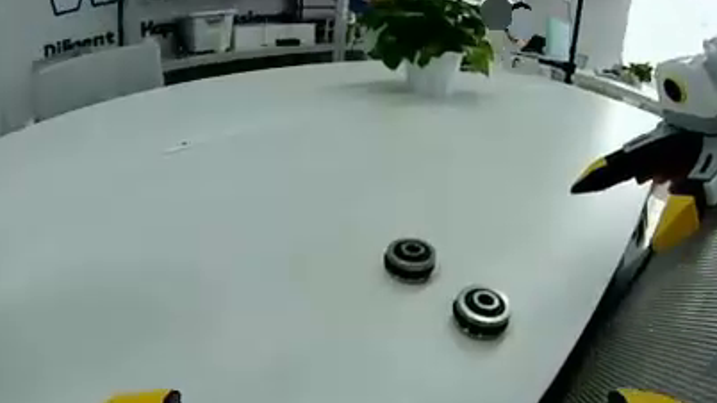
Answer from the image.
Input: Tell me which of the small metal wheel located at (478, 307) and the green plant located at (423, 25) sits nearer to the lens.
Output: the small metal wheel
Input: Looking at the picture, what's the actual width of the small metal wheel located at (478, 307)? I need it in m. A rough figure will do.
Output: 0.04 m
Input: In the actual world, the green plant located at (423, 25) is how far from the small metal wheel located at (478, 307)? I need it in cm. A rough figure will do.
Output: 79 cm
